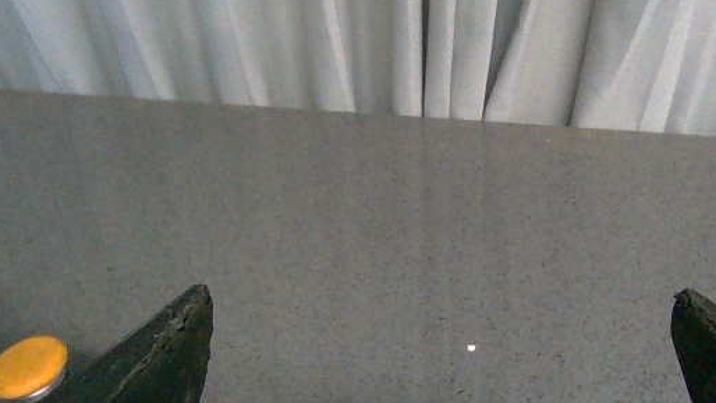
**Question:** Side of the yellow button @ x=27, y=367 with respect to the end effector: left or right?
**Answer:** Left.

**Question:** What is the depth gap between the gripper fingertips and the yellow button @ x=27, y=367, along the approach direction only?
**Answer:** 0.124 m.

